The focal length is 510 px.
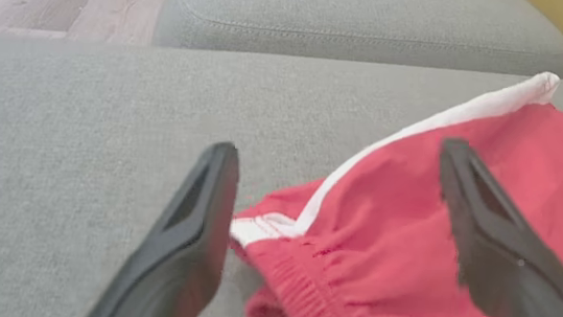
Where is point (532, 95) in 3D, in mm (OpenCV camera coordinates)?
(177, -44, 342)

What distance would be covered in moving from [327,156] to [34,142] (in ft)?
0.545

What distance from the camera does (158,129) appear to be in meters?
0.319

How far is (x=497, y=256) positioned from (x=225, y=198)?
48 mm

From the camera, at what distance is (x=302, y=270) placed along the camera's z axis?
0.604ft

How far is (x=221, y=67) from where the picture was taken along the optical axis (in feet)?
1.340

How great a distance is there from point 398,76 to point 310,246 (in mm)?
258

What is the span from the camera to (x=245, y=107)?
34.8 cm

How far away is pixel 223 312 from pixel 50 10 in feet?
4.217

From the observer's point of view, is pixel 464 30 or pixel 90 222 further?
pixel 464 30

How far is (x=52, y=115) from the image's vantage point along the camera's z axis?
0.324 metres

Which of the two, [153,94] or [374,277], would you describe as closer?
[374,277]

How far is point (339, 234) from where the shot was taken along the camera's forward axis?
0.200 m

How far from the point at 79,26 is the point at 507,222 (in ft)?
4.358

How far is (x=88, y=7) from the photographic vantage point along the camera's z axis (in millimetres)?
1340

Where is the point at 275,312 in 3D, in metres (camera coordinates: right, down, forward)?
(-0.002, 0.060, 0.209)

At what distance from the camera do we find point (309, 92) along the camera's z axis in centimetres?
37.7

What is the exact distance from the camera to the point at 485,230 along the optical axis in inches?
3.12

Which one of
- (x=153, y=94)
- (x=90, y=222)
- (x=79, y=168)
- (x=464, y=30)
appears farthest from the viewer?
(x=464, y=30)

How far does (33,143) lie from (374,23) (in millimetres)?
417

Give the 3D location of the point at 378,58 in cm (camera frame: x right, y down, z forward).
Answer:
(11.7, -12.0, 59.7)

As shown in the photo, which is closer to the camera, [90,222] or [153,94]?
[90,222]

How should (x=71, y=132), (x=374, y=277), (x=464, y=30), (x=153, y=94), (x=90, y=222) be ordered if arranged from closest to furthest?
(x=374, y=277)
(x=90, y=222)
(x=71, y=132)
(x=153, y=94)
(x=464, y=30)
